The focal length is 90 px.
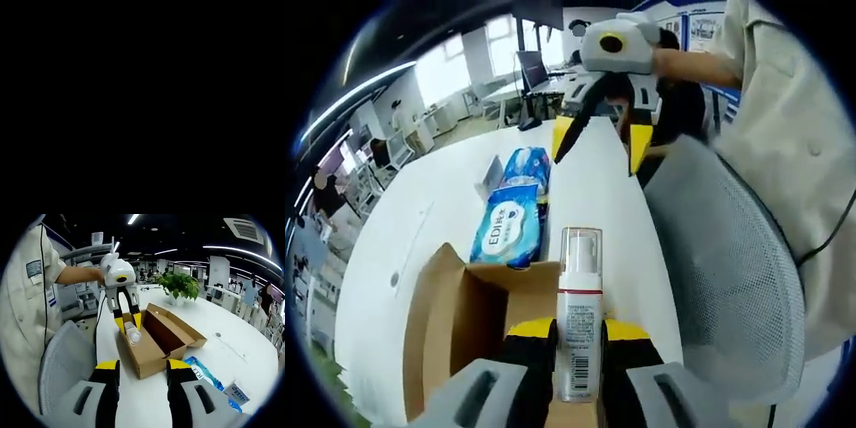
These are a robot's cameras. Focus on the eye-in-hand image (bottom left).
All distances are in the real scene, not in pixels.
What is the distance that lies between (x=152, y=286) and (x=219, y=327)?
137.7 cm

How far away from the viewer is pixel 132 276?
19.8 centimetres

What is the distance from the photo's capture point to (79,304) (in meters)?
1.713

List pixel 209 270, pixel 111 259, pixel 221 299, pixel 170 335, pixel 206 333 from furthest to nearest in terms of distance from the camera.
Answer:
pixel 209 270 > pixel 221 299 > pixel 206 333 > pixel 170 335 > pixel 111 259

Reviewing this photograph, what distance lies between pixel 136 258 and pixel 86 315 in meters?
5.370

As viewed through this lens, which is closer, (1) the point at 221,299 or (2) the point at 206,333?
(2) the point at 206,333

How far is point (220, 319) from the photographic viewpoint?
1.808 ft

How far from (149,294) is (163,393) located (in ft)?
3.329

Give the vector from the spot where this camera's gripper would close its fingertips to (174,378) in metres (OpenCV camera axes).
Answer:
(0.016, -0.005, -0.062)

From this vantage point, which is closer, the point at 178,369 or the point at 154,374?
the point at 178,369

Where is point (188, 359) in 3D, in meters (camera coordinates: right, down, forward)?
(0.148, 0.130, 0.263)

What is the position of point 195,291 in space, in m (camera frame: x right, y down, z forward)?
(0.407, -0.219, 0.628)

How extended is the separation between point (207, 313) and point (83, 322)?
2377 millimetres

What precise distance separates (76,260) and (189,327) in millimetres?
3914

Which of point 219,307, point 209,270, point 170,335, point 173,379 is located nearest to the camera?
point 173,379

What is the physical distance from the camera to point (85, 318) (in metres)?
2.183

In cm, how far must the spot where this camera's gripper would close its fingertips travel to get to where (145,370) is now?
12.2

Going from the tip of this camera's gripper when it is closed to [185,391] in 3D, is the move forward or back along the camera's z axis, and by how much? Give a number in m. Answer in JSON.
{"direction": "back", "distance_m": 0.082}

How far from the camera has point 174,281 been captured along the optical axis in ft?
2.078

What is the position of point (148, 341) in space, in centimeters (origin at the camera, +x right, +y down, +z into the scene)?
(2.4, 9.6, 39.8)

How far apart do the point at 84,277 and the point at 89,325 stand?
195.8cm

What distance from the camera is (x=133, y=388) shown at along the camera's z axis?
218 millimetres

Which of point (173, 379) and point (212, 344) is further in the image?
point (212, 344)

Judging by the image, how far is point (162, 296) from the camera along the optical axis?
1.011 m

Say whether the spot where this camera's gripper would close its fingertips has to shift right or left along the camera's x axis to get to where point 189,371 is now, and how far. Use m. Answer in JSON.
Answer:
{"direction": "right", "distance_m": 0.031}

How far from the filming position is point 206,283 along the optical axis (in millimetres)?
4313

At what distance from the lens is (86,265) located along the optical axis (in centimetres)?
284.6
